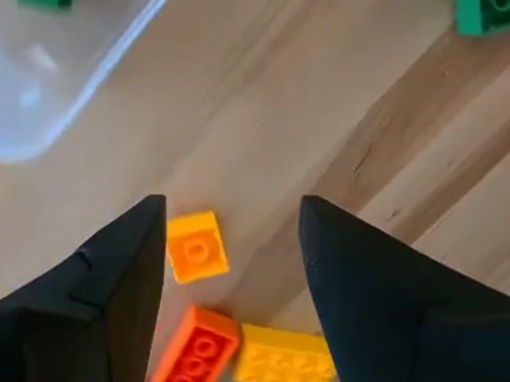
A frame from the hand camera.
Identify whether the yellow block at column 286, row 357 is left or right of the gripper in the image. Right.
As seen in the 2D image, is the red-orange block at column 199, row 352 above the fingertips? No.
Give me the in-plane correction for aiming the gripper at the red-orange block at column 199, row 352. Left 0.010 m, then down 0.166 m.
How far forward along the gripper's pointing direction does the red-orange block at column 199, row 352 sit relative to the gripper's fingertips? 0.123 m.
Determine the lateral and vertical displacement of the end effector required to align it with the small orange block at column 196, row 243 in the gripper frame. Left 0.012 m, then down 0.092 m.
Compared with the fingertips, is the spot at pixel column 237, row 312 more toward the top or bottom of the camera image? Bottom.
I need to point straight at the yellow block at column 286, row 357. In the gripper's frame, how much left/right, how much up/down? Right 0.046 m, then down 0.175 m.
